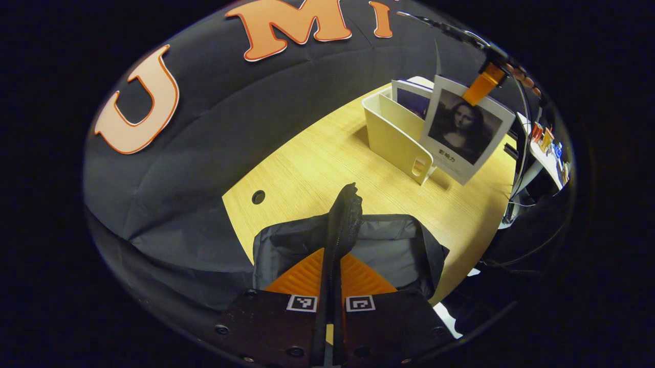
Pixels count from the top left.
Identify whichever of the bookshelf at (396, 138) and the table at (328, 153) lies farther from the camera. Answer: The table is the farther one.
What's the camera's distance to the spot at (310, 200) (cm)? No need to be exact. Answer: It's roughly 50 cm from the lens.
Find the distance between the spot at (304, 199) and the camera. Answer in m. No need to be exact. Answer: It's about 0.51 m away.
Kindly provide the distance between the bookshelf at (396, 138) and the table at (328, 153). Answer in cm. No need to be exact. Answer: Just about 27 cm.
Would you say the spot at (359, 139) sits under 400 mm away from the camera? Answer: nope
